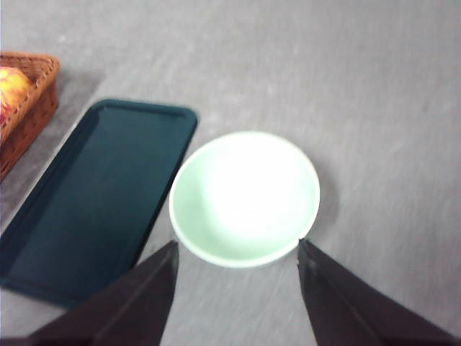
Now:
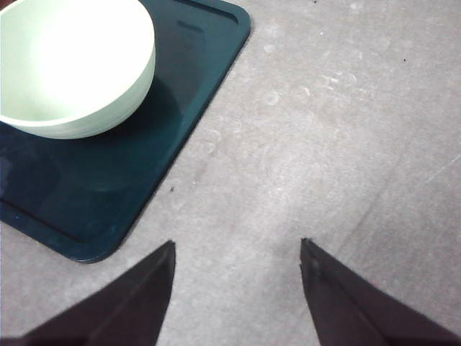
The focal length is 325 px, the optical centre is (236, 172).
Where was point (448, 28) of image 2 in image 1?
[340, 91]
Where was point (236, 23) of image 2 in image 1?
[185, 119]
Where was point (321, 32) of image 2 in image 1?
[249, 114]
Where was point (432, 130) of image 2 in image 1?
[337, 168]
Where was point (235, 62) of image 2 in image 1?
[189, 146]
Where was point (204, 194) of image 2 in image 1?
hidden
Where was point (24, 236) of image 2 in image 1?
[44, 307]
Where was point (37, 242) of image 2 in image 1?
[54, 310]
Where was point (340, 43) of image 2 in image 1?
[263, 118]
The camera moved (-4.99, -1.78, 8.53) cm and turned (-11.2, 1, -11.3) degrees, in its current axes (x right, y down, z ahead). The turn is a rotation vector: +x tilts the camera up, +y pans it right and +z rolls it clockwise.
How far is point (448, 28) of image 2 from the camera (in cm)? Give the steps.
Same point in image 1: (340, 91)
Lens distortion: small
Without the rotation = (340, 91) rotated by (11.2, -1, 11.3) degrees = (361, 44)
Disparity in x = 361 - 448 = -87 px
Pixels from centre = 361 - 236 = 125 px
Depth = (focal length * move right - pixels from centre * move ahead) / disparity = (325 * (-4.99) - 125 * 8.53) / (-87) = (-1621.75 - 1066.25) / (-87) = -2688 / (-87) = 30.9 cm
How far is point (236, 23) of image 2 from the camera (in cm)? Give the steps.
Same point in image 1: (185, 119)
Lens distortion: small
Without the rotation = (185, 119) rotated by (11.2, -1, 11.3) degrees = (195, 41)
Disparity in x = 195 - 236 = -41 px
Pixels from centre = 195 - 236 = -41 px
Depth = (focal length * move right - pixels from centre * move ahead) / disparity = (325 * (-4.99) - (-41) * 8.53) / (-41) = (-1621.75 - (-349.73)) / (-41) = -1272.02 / (-41) = 31.0 cm
